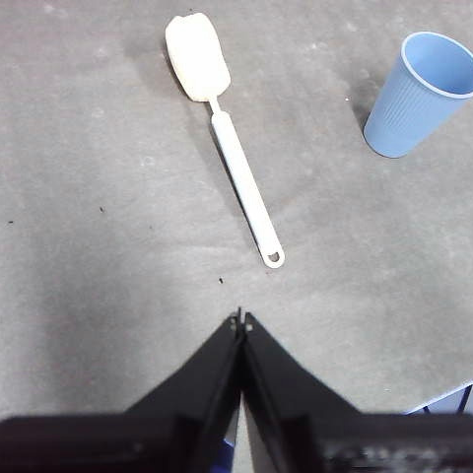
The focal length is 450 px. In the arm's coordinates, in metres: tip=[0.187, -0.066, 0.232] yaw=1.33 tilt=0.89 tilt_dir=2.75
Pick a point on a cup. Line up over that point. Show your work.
Cup: pixel (436, 74)
Spot straight below the gripper: (185, 426)
Offset right in the image ≈ 0.226 m
Offset up in the image ≈ 0.320 m
Image right, in the arm's axes = (cos(yaw), sin(yaw)) = (cos(1.33), sin(1.33)) = (0.238, 0.971)
Image up, in the arm's axes = (-sin(yaw), cos(yaw)) = (-0.971, 0.238)
Move = offset right * image right + offset up * image up = 0.226 * (0.238, 0.971) + 0.320 * (-0.971, 0.238) = (-0.257, 0.296) m
Target = tip + move = (0.187, -0.066) + (-0.257, 0.296) = (-0.070, 0.230) m
Distance to move = sqrt((-0.257)^2 + 0.296^2) = 0.392 m
Lined up before moving (within 0.02 m)? 0.392 >= 0.02, so no
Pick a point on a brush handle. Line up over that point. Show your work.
Brush handle: pixel (258, 219)
Spot straight below the gripper: (185, 426)
Offset right in the image ≈ 0.055 m
Offset up in the image ≈ 0.172 m
Image right, in the arm's axes = (cos(yaw), sin(yaw)) = (cos(1.33), sin(1.33)) = (0.238, 0.971)
Image up, in the arm's axes = (-sin(yaw), cos(yaw)) = (-0.971, 0.238)
Move = offset right * image right + offset up * image up = 0.055 * (0.238, 0.971) + 0.172 * (-0.971, 0.238) = (-0.154, 0.094) m
Target = tip + move = (0.187, -0.066) + (-0.154, 0.094) = (0.033, 0.028) m
Distance to move = sqrt((-0.154)^2 + 0.094^2) = 0.180 m
Lined up before moving (within 0.02 m)? 0.180 >= 0.02, so no
